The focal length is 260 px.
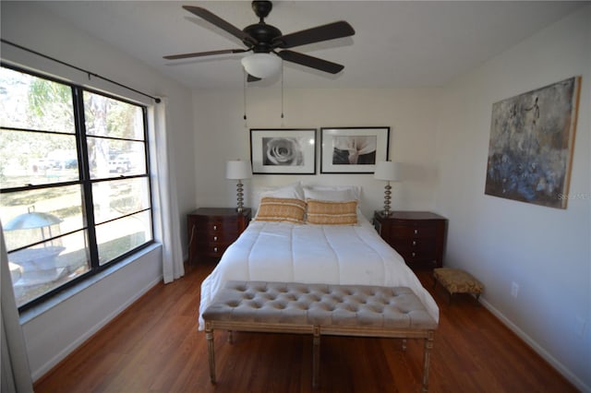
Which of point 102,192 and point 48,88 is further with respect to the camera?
point 102,192

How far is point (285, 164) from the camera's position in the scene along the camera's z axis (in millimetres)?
3816

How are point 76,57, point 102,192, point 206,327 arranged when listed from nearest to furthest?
point 206,327 < point 76,57 < point 102,192

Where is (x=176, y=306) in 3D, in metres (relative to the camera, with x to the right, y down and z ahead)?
(-1.17, 1.09, 2.58)

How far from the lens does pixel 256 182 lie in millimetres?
3898

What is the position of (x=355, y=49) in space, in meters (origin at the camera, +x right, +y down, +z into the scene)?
(0.54, -1.33, 2.36)

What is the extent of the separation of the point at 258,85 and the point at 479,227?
3.14m

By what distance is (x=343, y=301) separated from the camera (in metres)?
1.76

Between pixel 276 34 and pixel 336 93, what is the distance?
2.29 m

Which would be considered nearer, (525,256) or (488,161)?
(525,256)

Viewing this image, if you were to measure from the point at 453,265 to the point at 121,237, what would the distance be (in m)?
3.80

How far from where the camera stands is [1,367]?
140cm

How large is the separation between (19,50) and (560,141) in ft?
11.7

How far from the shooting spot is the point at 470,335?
218cm

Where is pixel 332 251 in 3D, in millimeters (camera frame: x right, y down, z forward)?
(318, 468, 2225)

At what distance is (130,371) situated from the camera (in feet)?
5.87

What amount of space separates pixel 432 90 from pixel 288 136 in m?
2.08

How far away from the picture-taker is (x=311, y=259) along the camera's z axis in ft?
6.90

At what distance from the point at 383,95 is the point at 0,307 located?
162 inches

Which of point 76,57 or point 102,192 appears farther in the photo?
point 102,192

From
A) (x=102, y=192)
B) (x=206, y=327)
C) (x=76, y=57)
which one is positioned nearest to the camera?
(x=206, y=327)

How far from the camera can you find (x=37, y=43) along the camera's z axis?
1703 mm

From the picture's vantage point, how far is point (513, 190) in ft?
7.38
